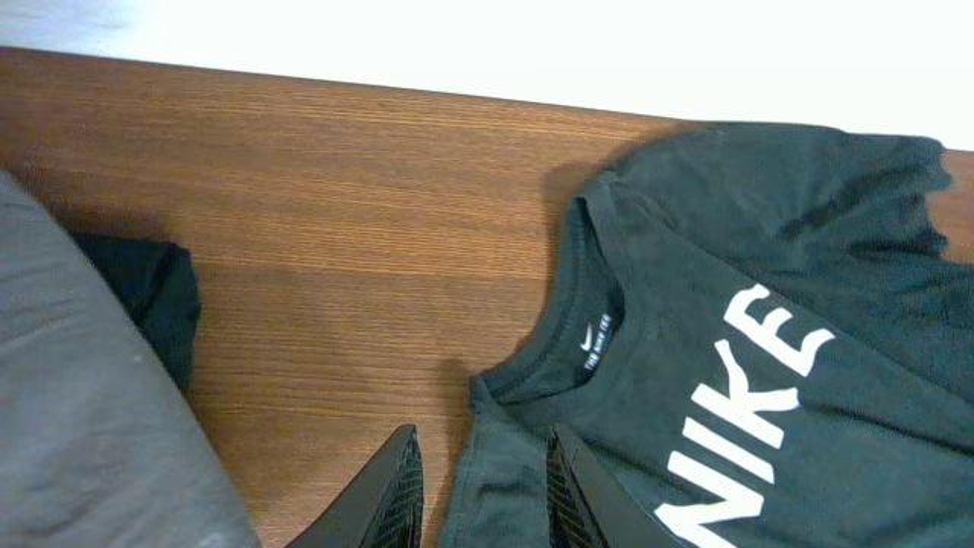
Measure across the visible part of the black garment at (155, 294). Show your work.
Physical span ≈ 4.6 cm
Endpoints: (128, 313), (191, 269)
Apparent span = √((191 − 128)² + (313 − 269)²) = 77 px
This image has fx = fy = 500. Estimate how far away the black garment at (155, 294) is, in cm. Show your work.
Depth = focal length × physical span / apparent span = 500 × 4.6 / 77 = 29.9 cm
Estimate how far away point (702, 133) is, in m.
0.42
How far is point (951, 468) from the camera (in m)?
0.41
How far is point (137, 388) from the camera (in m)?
0.26
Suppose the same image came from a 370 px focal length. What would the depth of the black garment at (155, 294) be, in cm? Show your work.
Depth = focal length × physical span / apparent span = 370 × 4.6 / 77 = 22.1 cm
